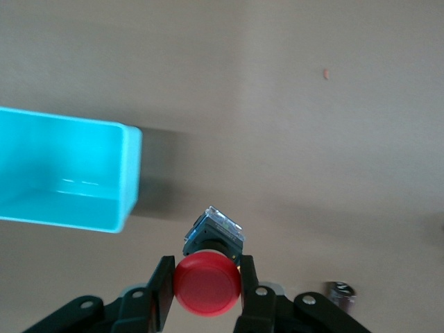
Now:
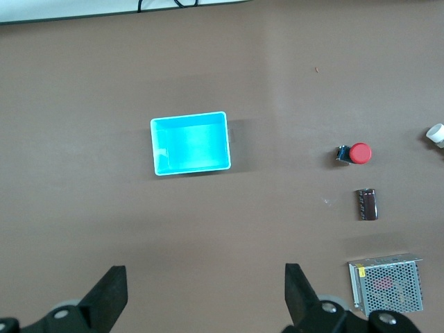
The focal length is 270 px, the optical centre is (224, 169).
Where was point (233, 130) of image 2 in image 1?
[154, 145]
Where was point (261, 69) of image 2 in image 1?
[228, 46]
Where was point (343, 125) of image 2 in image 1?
[341, 181]
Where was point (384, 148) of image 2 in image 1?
[390, 232]
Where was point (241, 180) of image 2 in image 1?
[152, 229]
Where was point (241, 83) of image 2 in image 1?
[186, 63]
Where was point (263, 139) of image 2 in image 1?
[204, 173]
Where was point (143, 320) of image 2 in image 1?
out of view
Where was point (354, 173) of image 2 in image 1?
[333, 258]
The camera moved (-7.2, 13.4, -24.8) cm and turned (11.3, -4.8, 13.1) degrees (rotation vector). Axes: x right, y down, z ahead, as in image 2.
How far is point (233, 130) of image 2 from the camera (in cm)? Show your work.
Match in image 1: (154, 145)
Lens distortion: small
With the camera's turn undone = (154, 145) rotated by (-11.3, 4.8, -13.1) degrees = (180, 212)
Shift in y = 212 - 130 = 82 px
Pixels from centre = 212 - 169 = 43 px
Depth = (focal length * move down - pixels from centre * move ahead) / shift = (270 * 13.4 - 43 * (-24.8)) / 82 = (3618 - (-1066.4)) / 82 = 4684.4 / 82 = 57.1 cm
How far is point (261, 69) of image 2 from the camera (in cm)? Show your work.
Match in image 1: (228, 46)
Lens distortion: small
With the camera's turn undone = (228, 46) rotated by (-11.3, 4.8, -13.1) degrees = (229, 105)
Shift in y = 105 - 69 = 36 px
Pixels from centre = 105 - 169 = -64 px
Depth = (focal length * move down - pixels from centre * move ahead) / shift = (270 * 13.4 - (-64) * (-24.8)) / 36 = (3618 - 1587.2) / 36 = 2030.8 / 36 = 56.4 cm
